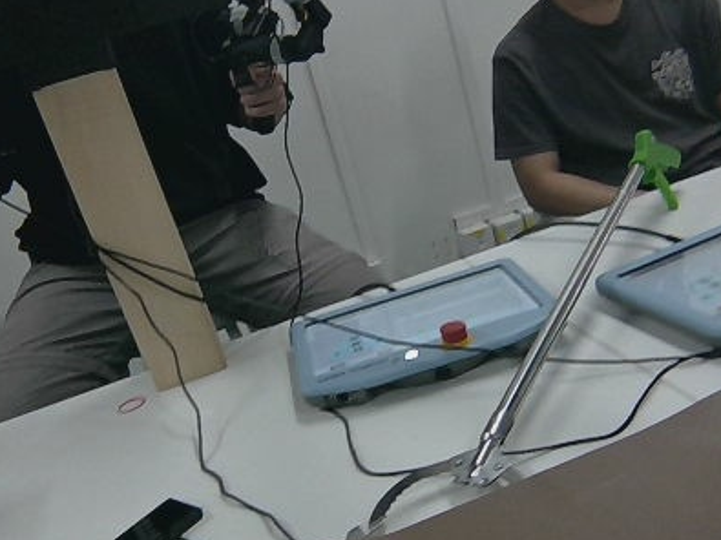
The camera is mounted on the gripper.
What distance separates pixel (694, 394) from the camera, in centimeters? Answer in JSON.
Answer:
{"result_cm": 75.1}
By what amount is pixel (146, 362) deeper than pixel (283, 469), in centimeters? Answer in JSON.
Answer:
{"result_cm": 18.6}
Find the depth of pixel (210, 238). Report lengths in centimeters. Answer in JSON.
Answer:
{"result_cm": 131.4}
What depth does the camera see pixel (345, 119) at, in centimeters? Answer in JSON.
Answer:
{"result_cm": 232.9}
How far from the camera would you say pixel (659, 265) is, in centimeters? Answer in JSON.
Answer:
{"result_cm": 101.8}
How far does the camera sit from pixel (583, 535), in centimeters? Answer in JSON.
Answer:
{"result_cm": 46.9}
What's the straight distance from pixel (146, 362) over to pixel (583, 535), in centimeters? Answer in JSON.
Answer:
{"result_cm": 64.4}
